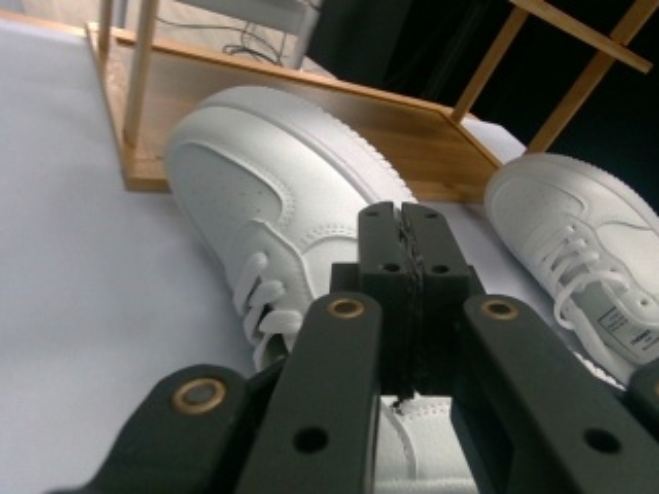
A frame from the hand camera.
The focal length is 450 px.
Question: Find the distance between the spot at (169, 196) and the camera. (Unit: mm) Answer in JSON.
Answer: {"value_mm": 294}

Question: Find the distance between the spot at (219, 23) and the camera. (Unit: mm) Answer in JSON.
Answer: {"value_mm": 2442}

Question: Find the distance between the spot at (264, 116) and the camera. (Unit: mm) Answer in JSON.
Answer: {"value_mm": 208}

Question: Find the distance between the spot at (108, 276) and the camera. (Unit: mm) Answer in JSON.
Answer: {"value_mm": 234}

Question: Find the distance between the spot at (21, 151) and the camera. (Unit: mm) Answer in JSON.
Answer: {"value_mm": 275}

